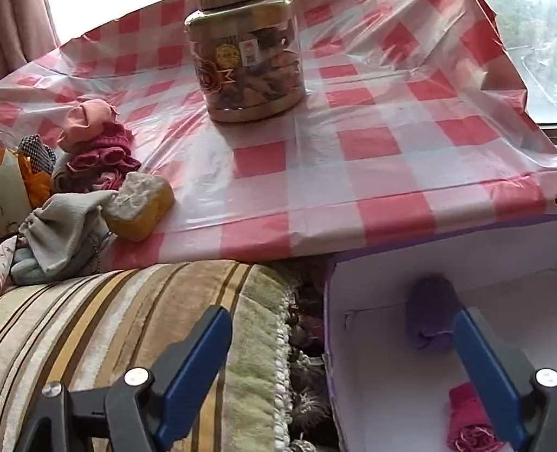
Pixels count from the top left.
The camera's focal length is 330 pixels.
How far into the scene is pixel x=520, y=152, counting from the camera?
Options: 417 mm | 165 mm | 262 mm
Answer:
262 mm
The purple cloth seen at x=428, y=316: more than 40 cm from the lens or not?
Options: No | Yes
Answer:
No
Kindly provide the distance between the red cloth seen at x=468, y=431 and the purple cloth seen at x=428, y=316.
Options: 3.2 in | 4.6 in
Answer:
4.6 in
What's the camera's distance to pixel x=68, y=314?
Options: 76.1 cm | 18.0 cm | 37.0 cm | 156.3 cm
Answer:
18.0 cm
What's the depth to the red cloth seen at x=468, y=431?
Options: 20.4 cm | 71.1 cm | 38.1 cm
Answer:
20.4 cm
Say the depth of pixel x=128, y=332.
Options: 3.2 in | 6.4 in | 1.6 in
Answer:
6.4 in
